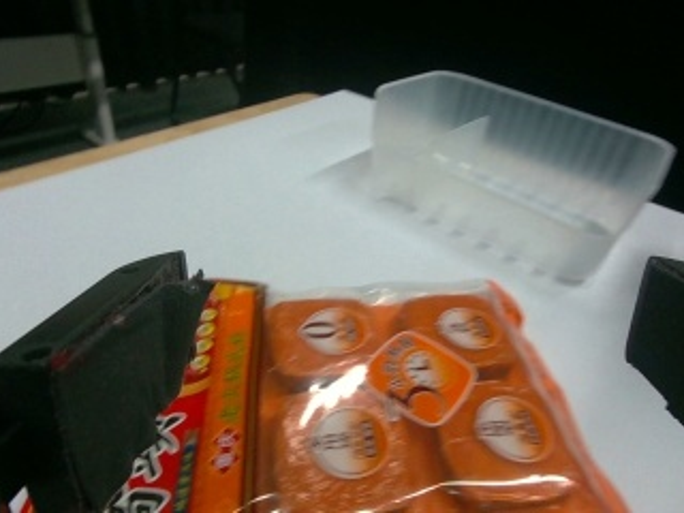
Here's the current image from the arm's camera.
Tell me which of the point at <413, 82> and the packet at <349, 443> sits nearer to the lens.
Answer:
The packet at <349, 443>.
Is the point at <405, 101> nearer the camera than the point at <381, 325>, or is it the reverse?
Answer:
The point at <381, 325>.
How far is the point at <323, 199> away from the point at <272, 492> in mm? Roughly is fine.
Answer:
277 mm.
Camera-to-point at <285, 90> range in mm? Roughly is fine.
Answer:
1577 mm.
The point at <293, 351> and the point at <272, 492>: which is further from the camera?
Answer:
The point at <293, 351>.
What's the range from the camera to the point at <323, 199> in mm? Roughly is fine.
Answer:
424 mm.
